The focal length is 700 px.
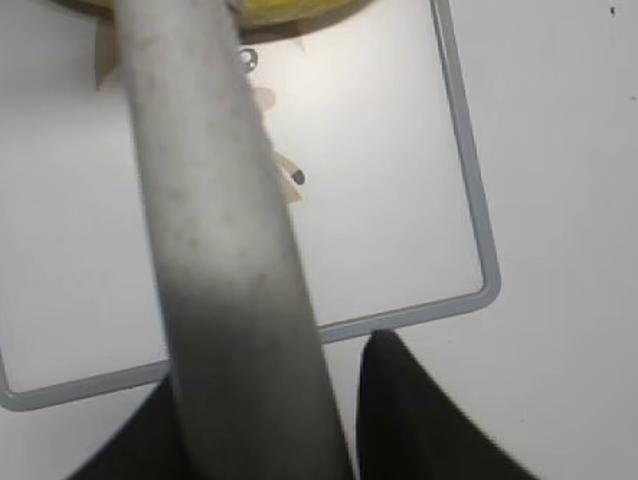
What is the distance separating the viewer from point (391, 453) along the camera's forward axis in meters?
0.093

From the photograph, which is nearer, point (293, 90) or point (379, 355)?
point (379, 355)

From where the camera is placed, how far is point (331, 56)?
0.975ft

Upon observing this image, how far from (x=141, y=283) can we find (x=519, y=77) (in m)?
0.182

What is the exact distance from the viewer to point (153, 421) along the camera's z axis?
0.292ft

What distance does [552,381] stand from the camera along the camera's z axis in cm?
31.2

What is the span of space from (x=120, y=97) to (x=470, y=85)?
0.483 ft

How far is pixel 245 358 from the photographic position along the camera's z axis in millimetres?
84

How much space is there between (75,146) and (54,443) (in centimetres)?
12.6

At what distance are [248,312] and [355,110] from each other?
22.4cm

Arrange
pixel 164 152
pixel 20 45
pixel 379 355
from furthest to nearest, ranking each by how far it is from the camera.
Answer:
pixel 20 45
pixel 379 355
pixel 164 152

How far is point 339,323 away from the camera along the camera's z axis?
0.986ft

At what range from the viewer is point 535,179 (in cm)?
30.8

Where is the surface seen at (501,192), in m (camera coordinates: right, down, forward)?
(0.079, -0.020, 0.307)

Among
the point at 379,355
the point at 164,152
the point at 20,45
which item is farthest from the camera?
the point at 20,45

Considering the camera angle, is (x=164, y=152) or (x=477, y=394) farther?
(x=477, y=394)

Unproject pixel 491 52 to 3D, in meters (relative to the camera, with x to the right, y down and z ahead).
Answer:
(0.073, -0.080, 0.305)

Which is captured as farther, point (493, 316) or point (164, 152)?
point (493, 316)

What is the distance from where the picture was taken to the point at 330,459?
90 mm

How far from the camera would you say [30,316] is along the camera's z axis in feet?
0.959

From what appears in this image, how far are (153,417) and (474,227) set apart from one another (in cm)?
23.2

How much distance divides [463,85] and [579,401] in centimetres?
14.6

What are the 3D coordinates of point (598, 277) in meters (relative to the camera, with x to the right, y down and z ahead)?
(0.121, 0.016, 0.311)
